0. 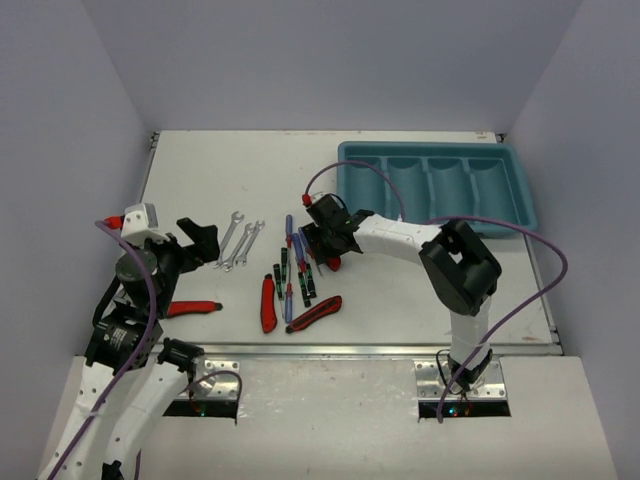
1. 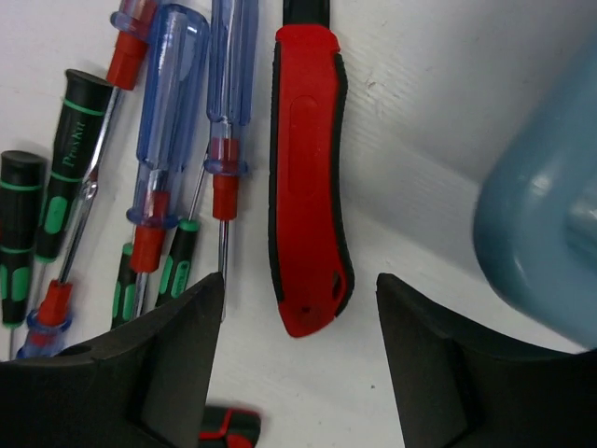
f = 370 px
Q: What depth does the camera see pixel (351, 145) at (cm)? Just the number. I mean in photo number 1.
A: 17.3
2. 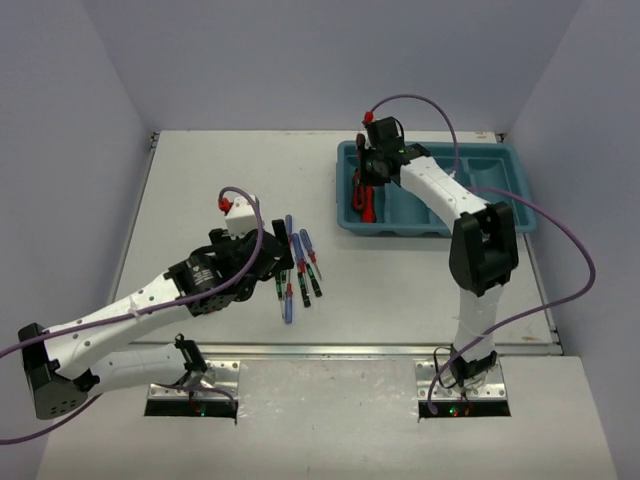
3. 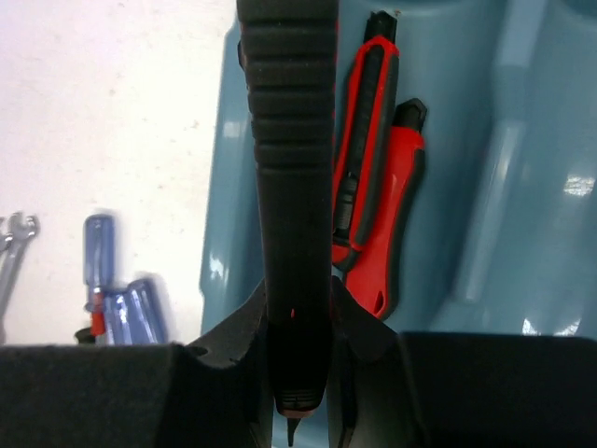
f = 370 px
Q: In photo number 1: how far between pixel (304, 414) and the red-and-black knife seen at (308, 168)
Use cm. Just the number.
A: 15.0
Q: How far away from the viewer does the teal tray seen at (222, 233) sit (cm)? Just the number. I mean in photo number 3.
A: 18.9
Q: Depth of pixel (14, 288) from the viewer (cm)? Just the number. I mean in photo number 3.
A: 33.6
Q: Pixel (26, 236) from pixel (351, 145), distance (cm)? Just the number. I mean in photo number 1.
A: 16.6
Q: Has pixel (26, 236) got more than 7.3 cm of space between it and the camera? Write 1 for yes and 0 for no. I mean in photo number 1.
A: 1
